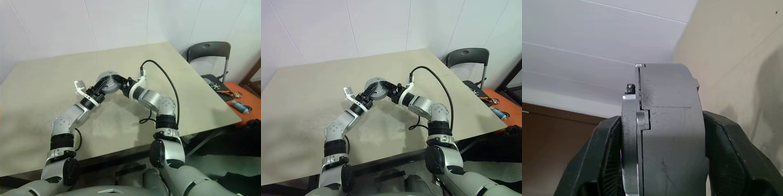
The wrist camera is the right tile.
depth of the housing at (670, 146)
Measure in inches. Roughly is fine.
3 in

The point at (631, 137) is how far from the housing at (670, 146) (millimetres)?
17 mm

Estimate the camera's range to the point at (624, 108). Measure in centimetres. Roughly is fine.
9 cm

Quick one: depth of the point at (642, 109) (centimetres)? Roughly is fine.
8 cm

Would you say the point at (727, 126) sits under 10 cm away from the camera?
Yes

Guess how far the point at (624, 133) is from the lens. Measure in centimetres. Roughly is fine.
8 cm

